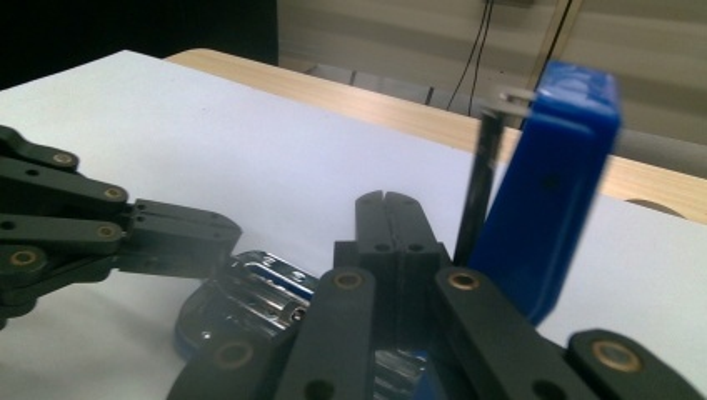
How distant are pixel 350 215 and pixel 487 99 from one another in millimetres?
1252

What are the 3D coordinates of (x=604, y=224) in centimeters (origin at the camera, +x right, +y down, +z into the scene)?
(15.9, 1.6, 22.7)

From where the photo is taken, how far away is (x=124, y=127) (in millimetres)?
294

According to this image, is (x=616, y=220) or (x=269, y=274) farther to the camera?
(x=616, y=220)

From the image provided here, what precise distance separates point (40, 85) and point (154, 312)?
31.4 cm

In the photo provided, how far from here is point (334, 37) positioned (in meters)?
1.374

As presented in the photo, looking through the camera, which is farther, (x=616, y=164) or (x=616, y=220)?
(x=616, y=164)

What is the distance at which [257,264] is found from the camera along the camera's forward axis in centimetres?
17.1

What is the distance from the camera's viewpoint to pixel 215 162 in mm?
263

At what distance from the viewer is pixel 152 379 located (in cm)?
14.8

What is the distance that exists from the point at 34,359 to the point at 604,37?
140.6 cm

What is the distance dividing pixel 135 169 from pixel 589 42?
4.294 ft

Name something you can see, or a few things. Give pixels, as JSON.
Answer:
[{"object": "upright blue lid", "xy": [559, 182]}]

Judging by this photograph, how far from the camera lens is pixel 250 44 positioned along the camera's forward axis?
1.065 meters

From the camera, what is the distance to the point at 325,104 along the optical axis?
380mm

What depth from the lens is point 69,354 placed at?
0.507ft

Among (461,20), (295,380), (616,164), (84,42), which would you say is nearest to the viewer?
(295,380)

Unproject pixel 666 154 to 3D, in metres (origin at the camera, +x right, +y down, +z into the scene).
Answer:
(1.030, -0.149, 1.183)
